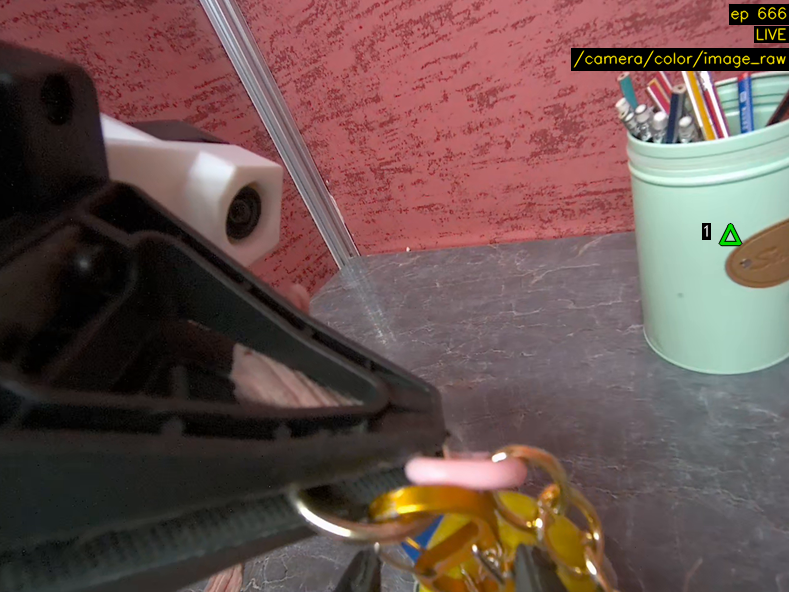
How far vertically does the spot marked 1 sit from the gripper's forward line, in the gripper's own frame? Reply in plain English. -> Should be 3.3 cm up.
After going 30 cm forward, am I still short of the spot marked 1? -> no
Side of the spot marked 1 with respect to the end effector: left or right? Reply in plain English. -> Right, I think.
